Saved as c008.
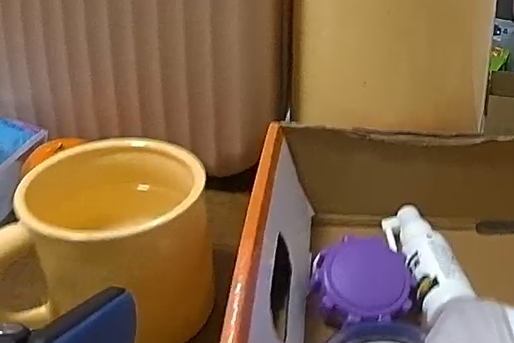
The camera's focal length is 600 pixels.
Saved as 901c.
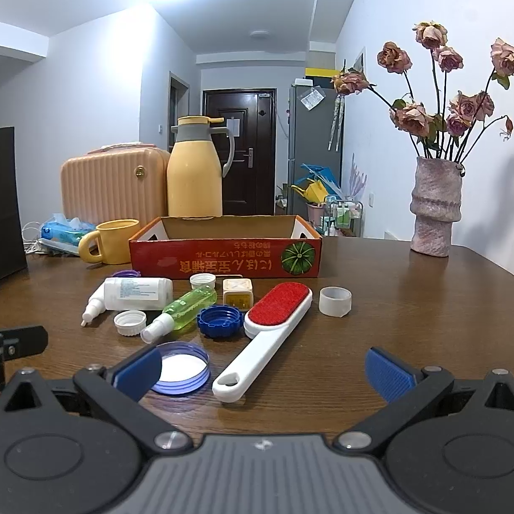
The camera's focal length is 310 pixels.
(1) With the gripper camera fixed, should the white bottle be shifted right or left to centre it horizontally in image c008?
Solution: Left.
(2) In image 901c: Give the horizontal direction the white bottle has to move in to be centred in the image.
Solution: Right.
